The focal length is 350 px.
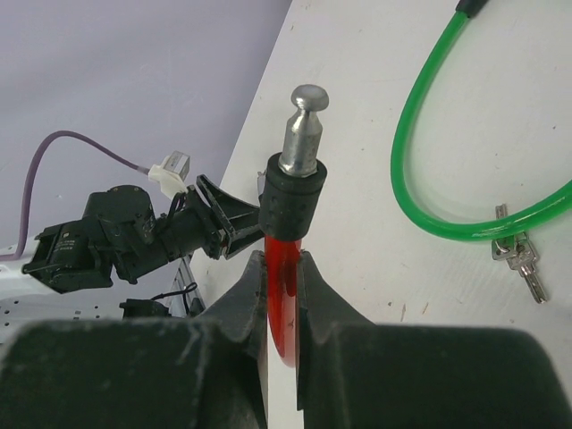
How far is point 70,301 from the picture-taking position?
0.542 m

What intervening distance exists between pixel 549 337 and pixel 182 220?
1.254ft

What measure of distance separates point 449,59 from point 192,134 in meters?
0.644

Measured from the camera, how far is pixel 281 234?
0.117 m

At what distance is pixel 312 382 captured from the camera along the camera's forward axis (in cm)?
5.8

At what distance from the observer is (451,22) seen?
0.322 m

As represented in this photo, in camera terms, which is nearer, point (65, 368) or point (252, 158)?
point (65, 368)

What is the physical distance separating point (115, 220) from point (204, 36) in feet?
1.932

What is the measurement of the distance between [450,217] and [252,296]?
0.233m

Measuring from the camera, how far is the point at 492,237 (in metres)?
0.231

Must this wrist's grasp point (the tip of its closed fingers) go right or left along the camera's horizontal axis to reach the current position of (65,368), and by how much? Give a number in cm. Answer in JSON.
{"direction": "left", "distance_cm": 1.9}

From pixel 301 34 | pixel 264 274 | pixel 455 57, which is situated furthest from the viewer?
pixel 301 34

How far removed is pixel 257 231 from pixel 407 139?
24.6cm

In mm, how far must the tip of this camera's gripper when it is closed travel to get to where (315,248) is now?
277

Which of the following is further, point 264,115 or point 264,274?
point 264,115

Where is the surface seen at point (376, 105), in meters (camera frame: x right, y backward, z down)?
(0.104, -0.402, -0.130)

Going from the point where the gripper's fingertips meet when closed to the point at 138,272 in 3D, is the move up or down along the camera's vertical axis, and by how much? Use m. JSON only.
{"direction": "down", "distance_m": 0.051}

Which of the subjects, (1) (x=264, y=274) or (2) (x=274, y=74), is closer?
(1) (x=264, y=274)

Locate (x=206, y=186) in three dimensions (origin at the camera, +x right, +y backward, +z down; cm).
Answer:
(-10.9, -46.4, -4.1)

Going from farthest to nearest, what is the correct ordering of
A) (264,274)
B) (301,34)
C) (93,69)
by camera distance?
(93,69)
(301,34)
(264,274)

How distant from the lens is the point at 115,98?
755 mm

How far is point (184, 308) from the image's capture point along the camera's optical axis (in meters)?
0.760

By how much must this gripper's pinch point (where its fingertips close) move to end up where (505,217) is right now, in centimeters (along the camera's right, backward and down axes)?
(14.5, -7.8, -1.7)

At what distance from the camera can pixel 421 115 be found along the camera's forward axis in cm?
33.7

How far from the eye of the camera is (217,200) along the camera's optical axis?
46.1 cm

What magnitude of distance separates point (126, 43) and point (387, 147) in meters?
0.651

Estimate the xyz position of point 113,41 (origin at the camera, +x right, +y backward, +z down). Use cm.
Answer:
(-36.4, -72.2, -36.8)
